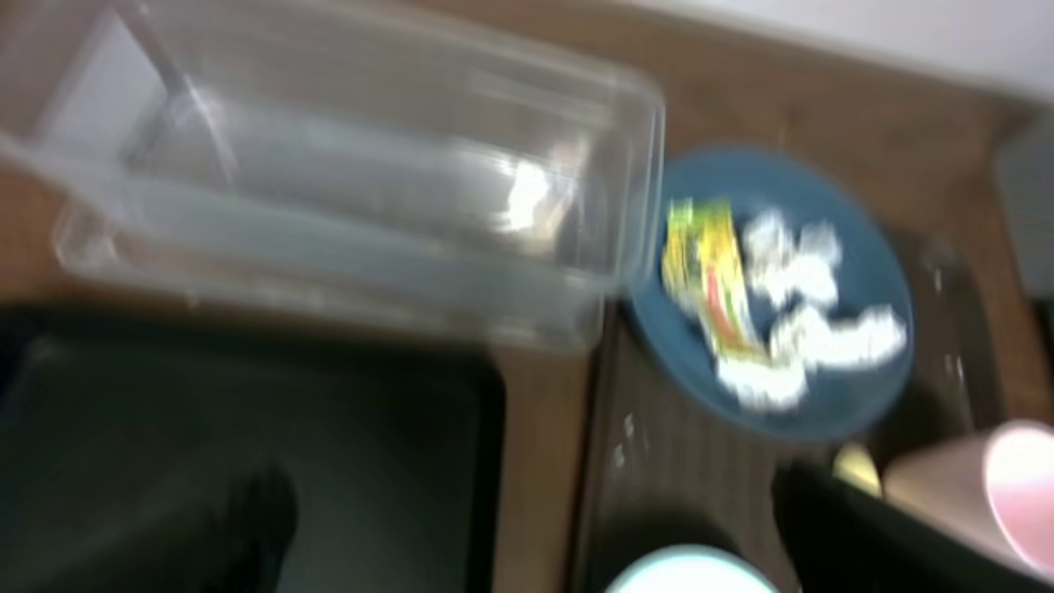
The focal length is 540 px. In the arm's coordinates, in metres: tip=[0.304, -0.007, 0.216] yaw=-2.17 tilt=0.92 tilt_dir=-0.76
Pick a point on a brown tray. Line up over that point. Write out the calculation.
Brown tray: pixel (679, 466)
Where the gripper would land: (443, 532)
Error right in the picture: about 0.142 m
Error up in the picture: about 0.041 m
Picture right, in the arm's axes = (cos(yaw), sin(yaw)) = (cos(-2.17), sin(-2.17)) = (-0.564, -0.826)
Picture up, in the arm's axes = (-sin(yaw), cos(yaw)) = (0.826, -0.564)
Move = error right * picture right + error up * picture up = 0.142 * (-0.564, -0.826) + 0.041 * (0.826, -0.564) = (-0.046, -0.140) m
New position = tip + move = (0.304, -0.007) + (-0.046, -0.140) = (0.258, -0.147) m
Length of the move = sqrt((-0.046)^2 + (-0.140)^2) = 0.147 m
Lined up before the move (within 0.02 m)? 0.147 >= 0.02, so no
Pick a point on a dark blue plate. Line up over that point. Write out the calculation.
Dark blue plate: pixel (751, 178)
Where the gripper would land: (443, 532)
Error right in the picture: about 0.201 m
Error up in the picture: about 0.240 m
Picture right, in the arm's axes = (cos(yaw), sin(yaw)) = (cos(-2.17), sin(-2.17)) = (-0.564, -0.826)
Picture up, in the arm's axes = (-sin(yaw), cos(yaw)) = (0.826, -0.564)
Move = error right * picture right + error up * picture up = 0.201 * (-0.564, -0.826) + 0.240 * (0.826, -0.564) = (0.085, -0.301) m
New position = tip + move = (0.304, -0.007) + (0.085, -0.301) = (0.389, -0.308) m
Length of the move = sqrt(0.085^2 + (-0.301)^2) = 0.313 m
Lined up before the move (within 0.02 m)? 0.313 >= 0.02, so no
